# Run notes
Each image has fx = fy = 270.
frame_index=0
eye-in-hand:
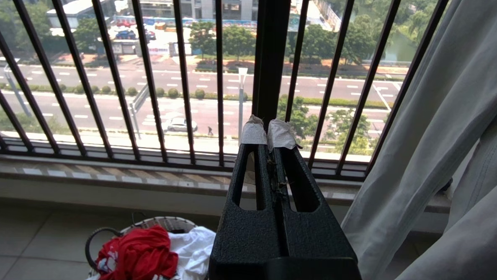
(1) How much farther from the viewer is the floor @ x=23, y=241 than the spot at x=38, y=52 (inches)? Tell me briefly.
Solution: It's 11.3 inches farther away.
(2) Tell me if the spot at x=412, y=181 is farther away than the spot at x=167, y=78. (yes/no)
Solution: no
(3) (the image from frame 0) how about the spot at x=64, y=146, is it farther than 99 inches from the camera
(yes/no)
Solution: no
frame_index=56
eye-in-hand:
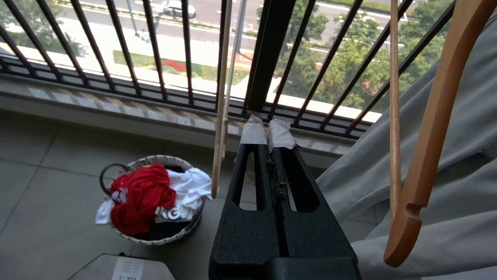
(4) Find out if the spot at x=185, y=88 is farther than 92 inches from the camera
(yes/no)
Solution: no
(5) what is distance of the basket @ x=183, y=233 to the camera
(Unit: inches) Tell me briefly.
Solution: About 39.2 inches.
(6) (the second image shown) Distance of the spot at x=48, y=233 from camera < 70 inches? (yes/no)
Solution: yes
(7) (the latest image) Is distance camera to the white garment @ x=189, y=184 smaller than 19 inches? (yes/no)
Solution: no
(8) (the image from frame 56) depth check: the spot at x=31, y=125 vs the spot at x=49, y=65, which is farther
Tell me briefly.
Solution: That's the spot at x=31, y=125.
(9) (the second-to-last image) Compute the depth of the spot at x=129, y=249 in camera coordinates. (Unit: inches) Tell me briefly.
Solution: It's about 31.1 inches away.
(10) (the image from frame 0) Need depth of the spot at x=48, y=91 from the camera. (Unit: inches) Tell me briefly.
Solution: Depth: 41.5 inches.
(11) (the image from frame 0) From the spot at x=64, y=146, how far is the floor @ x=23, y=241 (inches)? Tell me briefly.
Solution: Just about 18.2 inches.
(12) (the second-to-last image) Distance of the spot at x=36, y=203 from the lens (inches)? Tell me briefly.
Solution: 52.8 inches.
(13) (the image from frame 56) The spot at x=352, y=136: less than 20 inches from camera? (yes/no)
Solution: no
